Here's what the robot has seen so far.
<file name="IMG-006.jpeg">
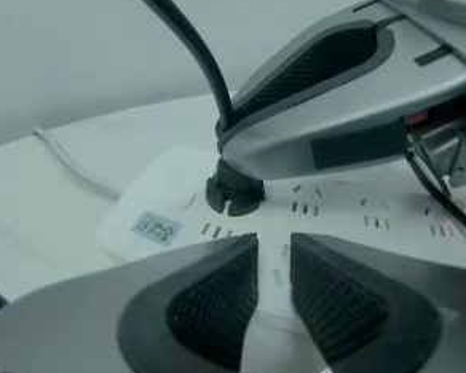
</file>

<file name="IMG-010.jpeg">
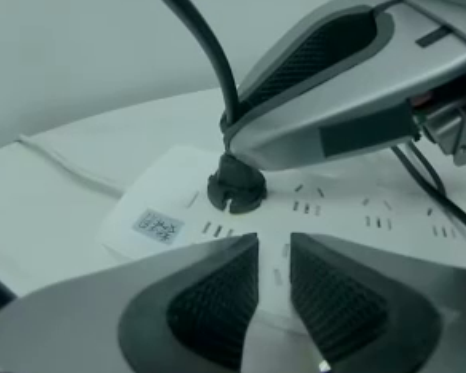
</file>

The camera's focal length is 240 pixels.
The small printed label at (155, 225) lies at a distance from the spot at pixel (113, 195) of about 0.070 m.
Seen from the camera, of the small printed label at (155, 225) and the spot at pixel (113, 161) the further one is the spot at pixel (113, 161).
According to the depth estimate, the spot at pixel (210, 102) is 0.299 m from the camera.
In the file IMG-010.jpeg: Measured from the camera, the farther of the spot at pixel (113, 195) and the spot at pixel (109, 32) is the spot at pixel (109, 32).
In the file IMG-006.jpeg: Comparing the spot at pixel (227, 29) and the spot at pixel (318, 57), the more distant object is the spot at pixel (227, 29).
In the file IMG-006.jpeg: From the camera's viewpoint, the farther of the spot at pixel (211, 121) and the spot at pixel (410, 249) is the spot at pixel (211, 121).
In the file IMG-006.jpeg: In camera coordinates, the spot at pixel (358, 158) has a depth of 0.084 m.
